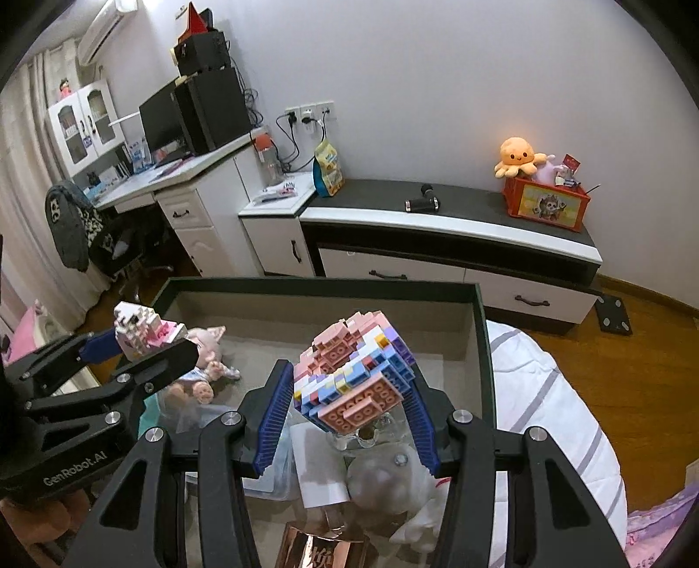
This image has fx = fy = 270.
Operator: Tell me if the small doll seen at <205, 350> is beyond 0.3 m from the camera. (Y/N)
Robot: N.
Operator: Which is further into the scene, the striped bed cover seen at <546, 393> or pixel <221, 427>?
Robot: The striped bed cover seen at <546, 393>.
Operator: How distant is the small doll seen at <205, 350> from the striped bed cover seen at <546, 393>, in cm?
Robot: Approximately 26.9 cm.
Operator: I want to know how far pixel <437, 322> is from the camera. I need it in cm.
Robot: Approximately 19.4 cm.
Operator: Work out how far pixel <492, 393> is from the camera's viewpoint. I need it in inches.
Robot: Approximately 4.7 in.
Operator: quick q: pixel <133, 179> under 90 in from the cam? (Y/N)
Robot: Y.
